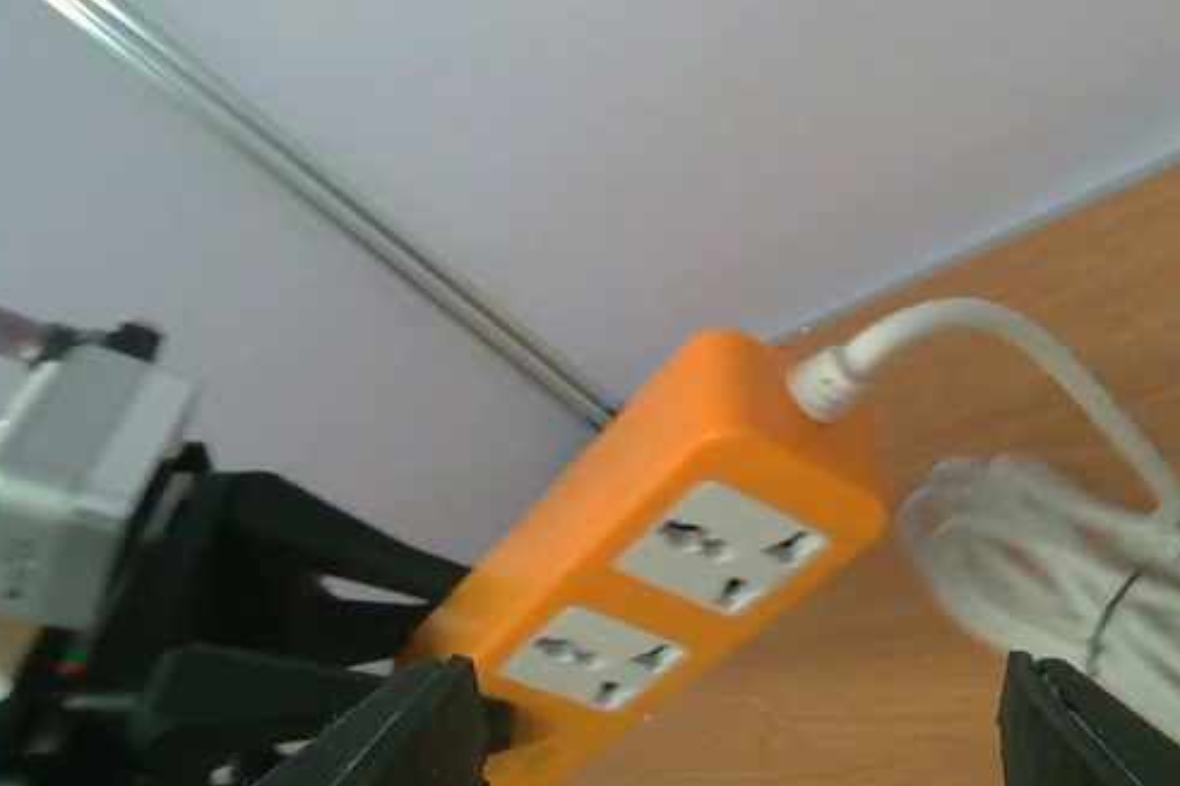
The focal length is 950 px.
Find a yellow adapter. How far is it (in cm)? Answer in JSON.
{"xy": [717, 503], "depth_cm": 18.8}
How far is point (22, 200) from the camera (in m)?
0.662
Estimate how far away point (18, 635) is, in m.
0.198
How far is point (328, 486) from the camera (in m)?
0.749
